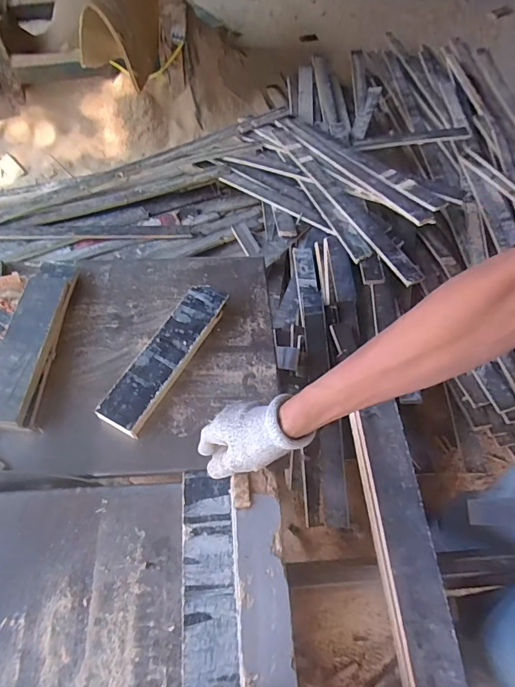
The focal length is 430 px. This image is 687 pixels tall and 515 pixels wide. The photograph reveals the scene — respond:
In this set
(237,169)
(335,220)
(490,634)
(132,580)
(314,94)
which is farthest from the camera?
(314,94)

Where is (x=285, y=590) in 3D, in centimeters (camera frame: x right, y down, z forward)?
(3.1, 27.8, 47.1)

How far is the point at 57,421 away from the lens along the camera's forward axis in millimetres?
583

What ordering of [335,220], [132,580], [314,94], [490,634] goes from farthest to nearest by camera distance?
[314,94], [335,220], [490,634], [132,580]

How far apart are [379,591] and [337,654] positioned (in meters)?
0.099

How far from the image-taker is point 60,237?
151.5cm

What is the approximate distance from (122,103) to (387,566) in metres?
1.964

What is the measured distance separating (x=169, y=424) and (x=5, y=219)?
1321mm

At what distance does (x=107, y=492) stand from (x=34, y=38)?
216.2 centimetres

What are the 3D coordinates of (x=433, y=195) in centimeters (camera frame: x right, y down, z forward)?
(60.9, -51.3, 154.3)

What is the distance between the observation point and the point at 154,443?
596 millimetres

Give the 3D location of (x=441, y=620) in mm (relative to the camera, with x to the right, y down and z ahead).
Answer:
(227, 343, 523)

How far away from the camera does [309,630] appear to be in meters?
0.556

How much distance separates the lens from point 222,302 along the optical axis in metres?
0.680

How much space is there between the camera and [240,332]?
0.697m

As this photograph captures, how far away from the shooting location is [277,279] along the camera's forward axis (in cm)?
152.9

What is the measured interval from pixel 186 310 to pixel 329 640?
0.507 m

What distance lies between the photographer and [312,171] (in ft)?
5.395

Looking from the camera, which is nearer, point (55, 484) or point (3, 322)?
point (55, 484)

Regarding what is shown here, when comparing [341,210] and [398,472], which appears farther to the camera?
[341,210]

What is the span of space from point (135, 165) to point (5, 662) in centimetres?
162.7

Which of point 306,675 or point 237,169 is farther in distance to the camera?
point 237,169

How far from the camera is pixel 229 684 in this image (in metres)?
0.450
